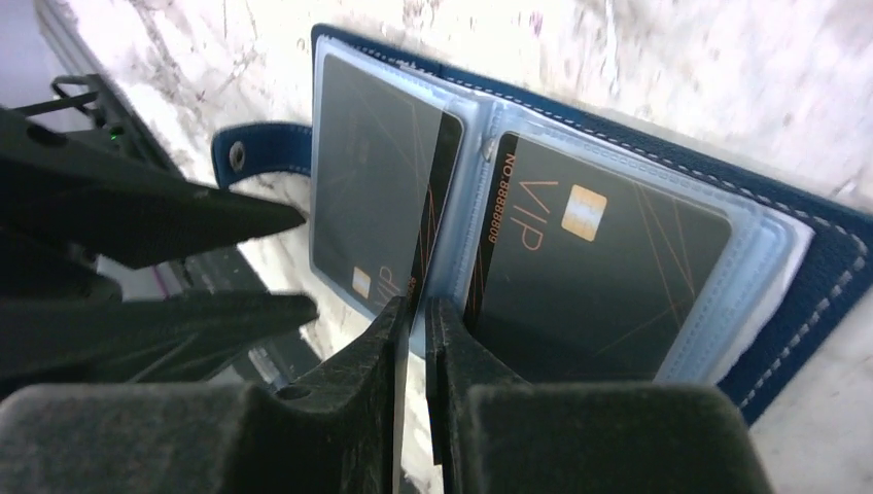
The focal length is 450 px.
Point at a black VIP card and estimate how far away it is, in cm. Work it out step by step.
Location: (601, 249)
Opposite edges: (479, 240), (684, 318)
Size in the image = √((684 − 479)² + (318 − 240)²) = 219 px
Actual size ≈ 5.1 cm
Distance from the camera = focal length × actual size / size in the image = 450 × 5.1 / 219 = 10.5 cm
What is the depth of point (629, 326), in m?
0.098
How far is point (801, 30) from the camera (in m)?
0.074
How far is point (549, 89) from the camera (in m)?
0.107
